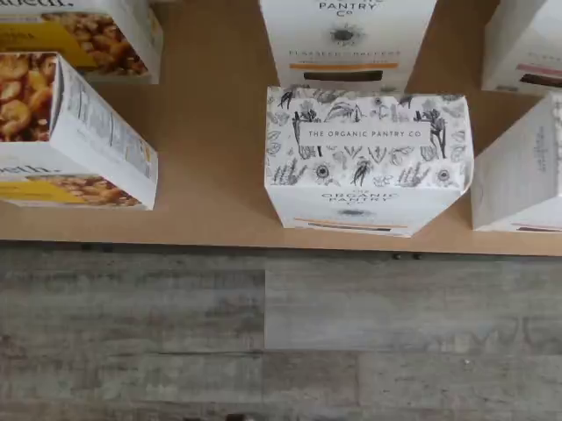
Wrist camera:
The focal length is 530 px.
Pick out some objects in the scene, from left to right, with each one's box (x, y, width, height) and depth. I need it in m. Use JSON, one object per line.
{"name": "white yellow nut box", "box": [0, 53, 158, 157], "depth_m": 0.323}
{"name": "white yellow nut box", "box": [0, 0, 163, 83], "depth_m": 0.438}
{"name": "white patterned cracker box", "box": [261, 0, 175, 92], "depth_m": 0.417}
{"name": "white patterned cracker box", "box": [265, 88, 208, 149], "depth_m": 0.315}
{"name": "white patterned cracker box", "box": [472, 93, 90, 139], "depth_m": 0.374}
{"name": "white patterned cracker box", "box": [483, 0, 79, 96], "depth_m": 0.424}

